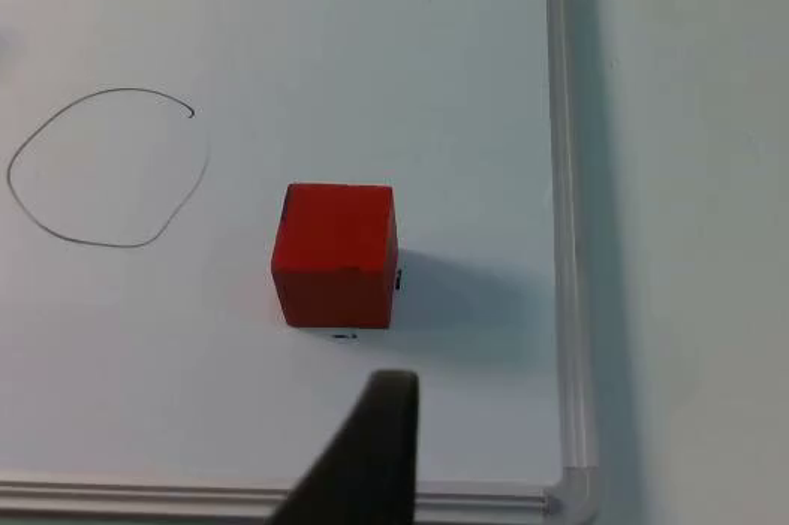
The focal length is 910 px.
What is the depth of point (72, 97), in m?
0.542
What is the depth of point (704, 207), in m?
0.486
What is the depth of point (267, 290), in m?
0.449
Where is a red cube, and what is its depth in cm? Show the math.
Location: (337, 244)
Edge pixels: (333, 327), (336, 183)
Apparent span = √((336 − 333)² + (327 − 183)²) = 144 px
Physical span ≈ 6.8 cm
Depth = focal length × physical span / apparent span = 910 × 6.8 / 144 = 43.0 cm
